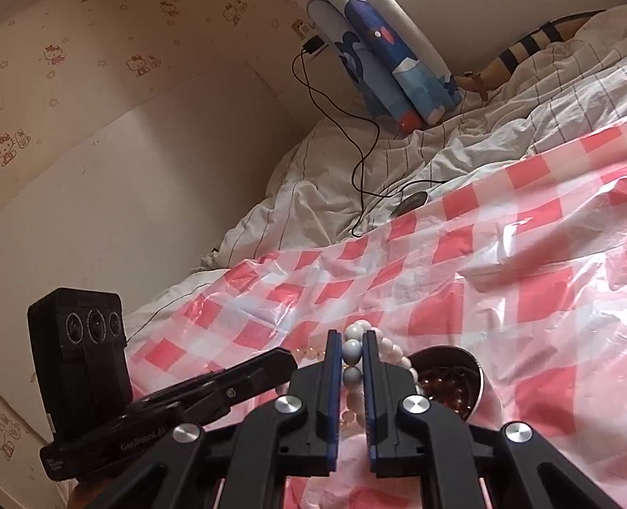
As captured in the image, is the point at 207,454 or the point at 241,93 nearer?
the point at 207,454

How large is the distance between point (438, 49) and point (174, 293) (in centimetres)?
89.4

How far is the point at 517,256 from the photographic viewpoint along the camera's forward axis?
273mm

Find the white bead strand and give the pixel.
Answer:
(352, 349)

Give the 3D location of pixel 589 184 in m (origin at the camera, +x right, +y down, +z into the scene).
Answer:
(0.291, -0.078, 0.252)

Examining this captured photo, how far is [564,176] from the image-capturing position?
296 millimetres

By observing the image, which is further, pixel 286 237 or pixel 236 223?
pixel 236 223

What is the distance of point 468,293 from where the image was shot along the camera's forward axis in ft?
0.97

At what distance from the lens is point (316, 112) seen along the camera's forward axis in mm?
1124

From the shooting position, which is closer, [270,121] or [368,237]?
[368,237]

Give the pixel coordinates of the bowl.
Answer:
(449,378)

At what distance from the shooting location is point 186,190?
901mm

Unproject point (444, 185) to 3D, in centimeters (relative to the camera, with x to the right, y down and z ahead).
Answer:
(23.2, -12.6, 54.5)

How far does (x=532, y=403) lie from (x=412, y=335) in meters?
0.14

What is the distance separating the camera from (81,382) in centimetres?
13.9

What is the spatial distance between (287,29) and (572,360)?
47.56 inches

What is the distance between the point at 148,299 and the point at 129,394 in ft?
2.17

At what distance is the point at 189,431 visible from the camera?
6.7cm

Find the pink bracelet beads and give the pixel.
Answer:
[307,352]

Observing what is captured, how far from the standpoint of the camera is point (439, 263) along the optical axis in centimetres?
36.8
